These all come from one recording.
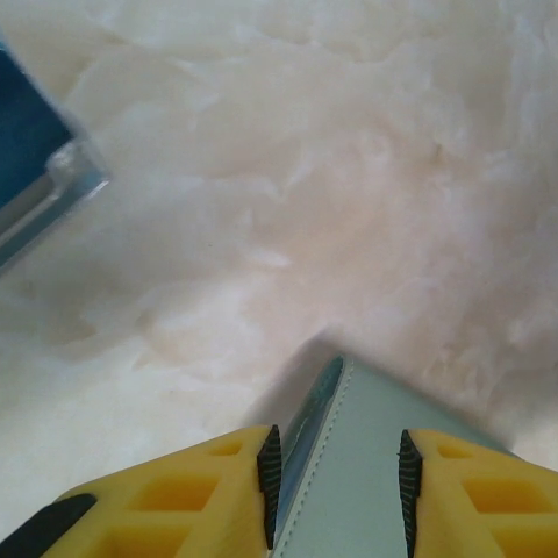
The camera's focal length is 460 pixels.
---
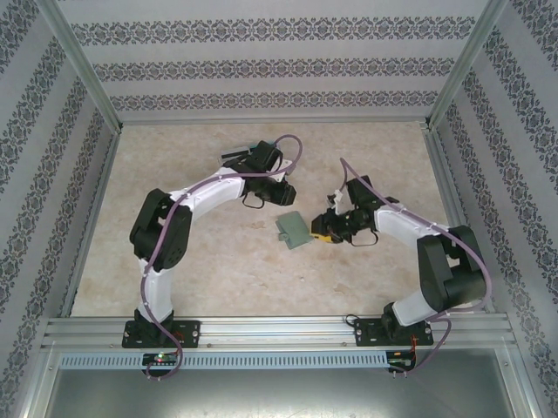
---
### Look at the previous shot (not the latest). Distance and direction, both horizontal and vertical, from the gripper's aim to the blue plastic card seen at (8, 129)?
3.3 inches to the left, 2.2 inches up

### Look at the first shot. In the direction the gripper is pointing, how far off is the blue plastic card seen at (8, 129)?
1.9 inches

